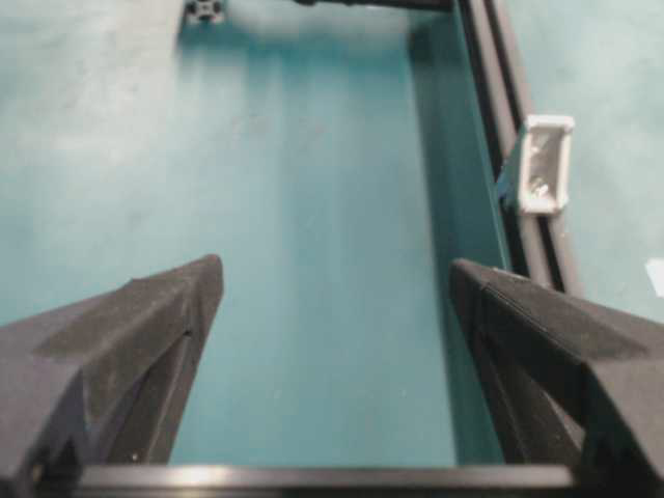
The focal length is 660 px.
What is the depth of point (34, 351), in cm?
9.6
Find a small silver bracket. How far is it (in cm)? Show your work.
Position in the image: (535, 168)
Edges: (533, 214), (541, 115)
Size in the image = √((541 - 533)² + (214 - 115)²) = 99 px
True size ≈ 4.0 cm
Depth = focal length × true size / size in the image = 660 × 4.0 / 99 = 26.7 cm
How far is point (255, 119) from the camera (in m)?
0.34
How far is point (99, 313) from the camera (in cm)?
11.3
